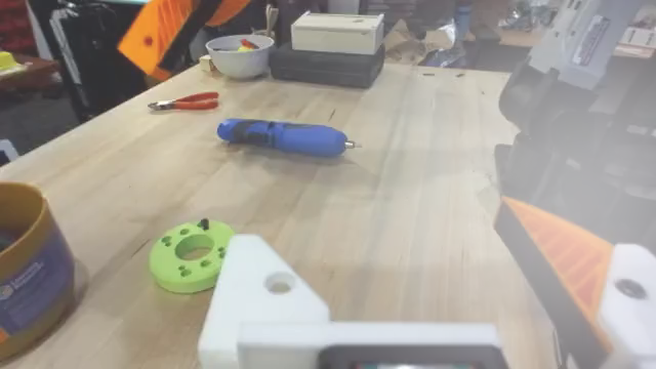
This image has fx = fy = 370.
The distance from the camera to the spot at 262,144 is 0.57 m.
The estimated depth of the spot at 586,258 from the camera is 0.15 m.
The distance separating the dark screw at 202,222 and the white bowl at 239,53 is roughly 0.51 m.
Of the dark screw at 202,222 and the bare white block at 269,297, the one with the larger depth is the dark screw.
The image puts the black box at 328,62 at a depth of 0.78 m.
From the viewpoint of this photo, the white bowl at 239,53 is 0.79 m away.
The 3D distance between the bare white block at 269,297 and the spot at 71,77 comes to 3.10 m.
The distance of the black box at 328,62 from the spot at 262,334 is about 0.74 m.
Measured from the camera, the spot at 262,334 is 0.10 m away.
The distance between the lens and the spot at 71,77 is 2.56 m.
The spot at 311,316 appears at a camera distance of 0.11 m.
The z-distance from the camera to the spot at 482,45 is 1.67 m.
